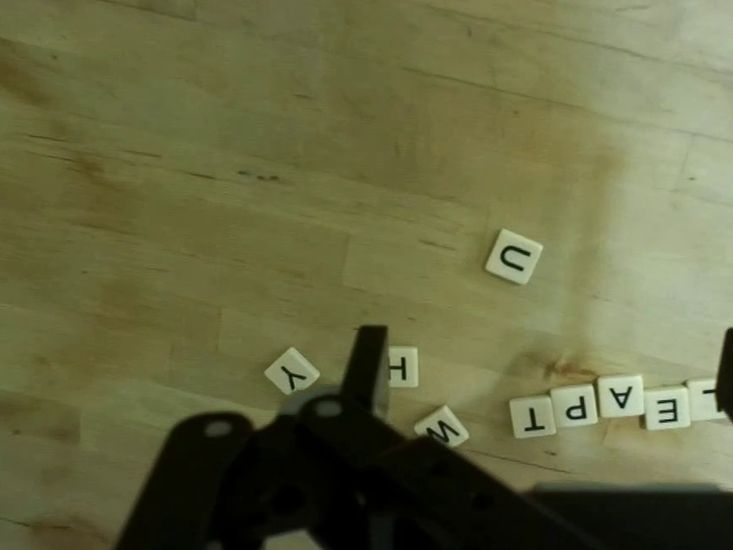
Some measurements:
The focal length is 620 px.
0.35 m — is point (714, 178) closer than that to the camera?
Yes
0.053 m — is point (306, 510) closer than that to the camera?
No
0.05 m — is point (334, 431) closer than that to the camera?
No
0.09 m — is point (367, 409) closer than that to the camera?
No
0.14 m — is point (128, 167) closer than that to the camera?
No
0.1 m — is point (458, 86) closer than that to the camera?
No
